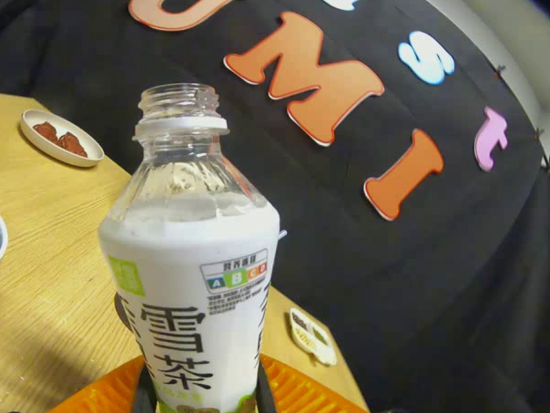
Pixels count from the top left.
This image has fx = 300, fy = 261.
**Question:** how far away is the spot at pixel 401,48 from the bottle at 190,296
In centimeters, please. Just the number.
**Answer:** 101.2

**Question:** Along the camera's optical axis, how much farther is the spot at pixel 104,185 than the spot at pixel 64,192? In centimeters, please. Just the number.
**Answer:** 14.2

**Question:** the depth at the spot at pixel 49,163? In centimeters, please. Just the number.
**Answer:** 45.4

